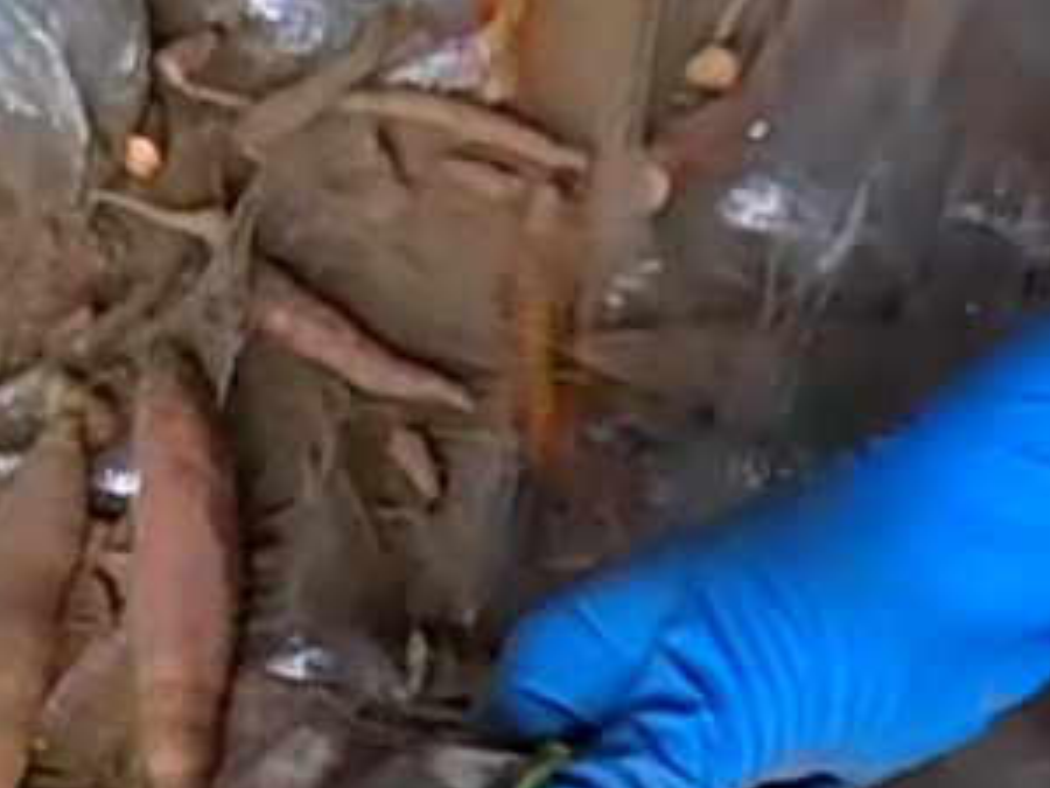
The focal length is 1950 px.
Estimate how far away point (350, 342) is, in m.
0.489
